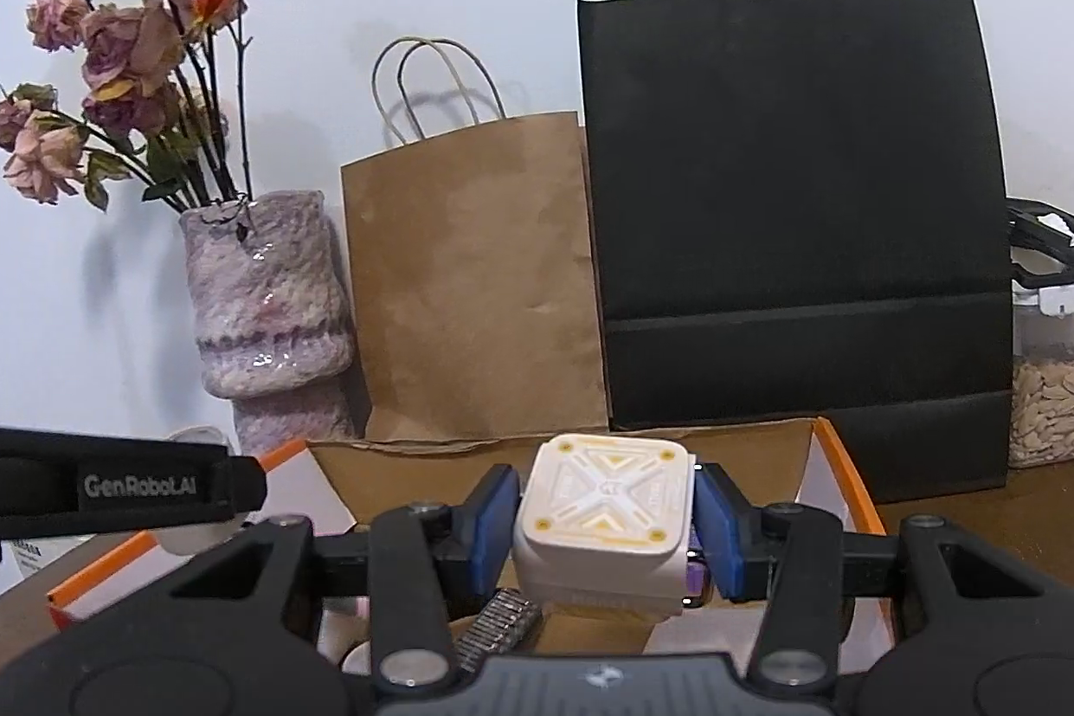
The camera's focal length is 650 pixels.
**Question:** If one were laid flat on top of the other, which could completely hide the other from above, the frosted plastic container seen at (1073, 328) or the white cube-shaped plug adapter?
**Answer:** The frosted plastic container

**Question:** With the white cube-shaped plug adapter in the right hand and the frosted plastic container seen at (1073, 328) in the left, each pinched across its width, which hand has the larger gap between its fingers, right arm or left arm?
**Answer:** Left arm

